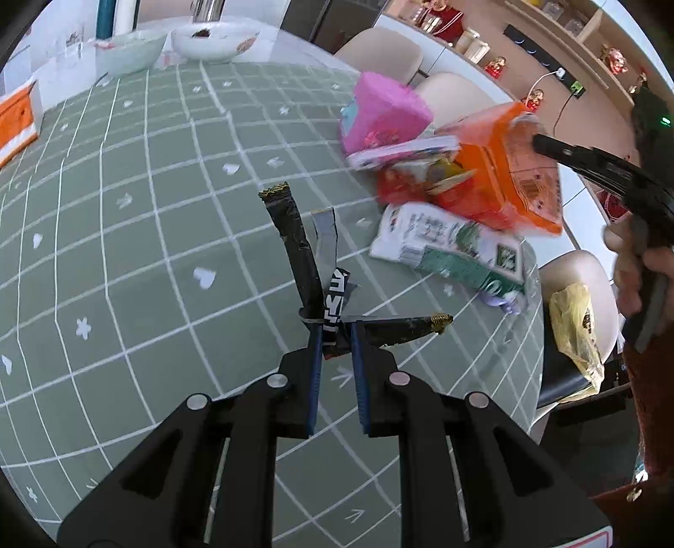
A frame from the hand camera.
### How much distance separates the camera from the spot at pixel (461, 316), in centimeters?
around 23.5 cm

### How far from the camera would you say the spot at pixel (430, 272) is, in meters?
around 0.244 m

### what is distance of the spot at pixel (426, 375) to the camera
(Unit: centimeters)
around 18.8 cm

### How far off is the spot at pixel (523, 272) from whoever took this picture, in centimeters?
around 21.4 cm

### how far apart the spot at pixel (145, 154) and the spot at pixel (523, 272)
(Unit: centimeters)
around 39.0 cm

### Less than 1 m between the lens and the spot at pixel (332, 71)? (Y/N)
Y

